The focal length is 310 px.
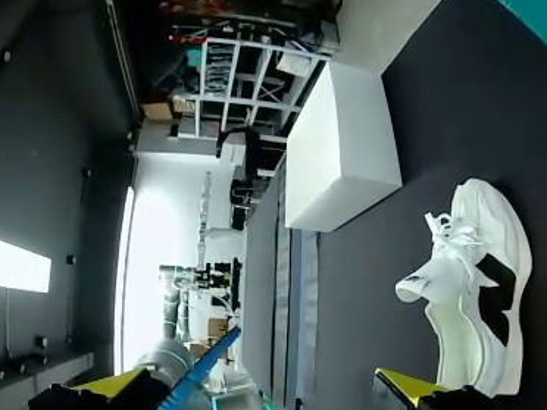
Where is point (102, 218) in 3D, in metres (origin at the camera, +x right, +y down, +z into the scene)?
(-2.769, 0.118, 4.480)

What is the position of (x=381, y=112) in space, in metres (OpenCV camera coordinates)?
(0.238, -0.214, 0.641)

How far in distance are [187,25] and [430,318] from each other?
11.502 feet

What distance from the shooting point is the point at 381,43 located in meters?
2.18

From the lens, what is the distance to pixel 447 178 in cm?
45.7

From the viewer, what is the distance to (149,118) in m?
4.99

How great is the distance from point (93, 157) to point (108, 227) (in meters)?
1.25

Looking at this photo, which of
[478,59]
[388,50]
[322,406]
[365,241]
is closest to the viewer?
[478,59]

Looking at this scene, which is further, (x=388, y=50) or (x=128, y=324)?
(x=128, y=324)

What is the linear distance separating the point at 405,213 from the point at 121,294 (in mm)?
4615

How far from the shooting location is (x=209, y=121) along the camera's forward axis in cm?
498.6

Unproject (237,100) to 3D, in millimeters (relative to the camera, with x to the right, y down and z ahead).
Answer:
(-480, -1460, 4101)

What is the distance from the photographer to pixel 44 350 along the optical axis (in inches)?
115.63

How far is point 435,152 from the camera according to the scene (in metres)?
0.49

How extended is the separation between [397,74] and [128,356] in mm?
4886

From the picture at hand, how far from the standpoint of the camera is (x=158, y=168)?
15.930 ft

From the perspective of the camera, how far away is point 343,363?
719mm

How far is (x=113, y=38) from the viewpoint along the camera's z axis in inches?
130.71

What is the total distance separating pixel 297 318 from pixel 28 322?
3.58 meters

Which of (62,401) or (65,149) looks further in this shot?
(65,149)

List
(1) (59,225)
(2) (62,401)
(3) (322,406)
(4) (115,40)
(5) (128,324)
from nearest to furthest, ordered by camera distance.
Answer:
1. (2) (62,401)
2. (3) (322,406)
3. (4) (115,40)
4. (1) (59,225)
5. (5) (128,324)

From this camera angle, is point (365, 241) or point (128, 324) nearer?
point (365, 241)

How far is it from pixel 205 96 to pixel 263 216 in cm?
261.8
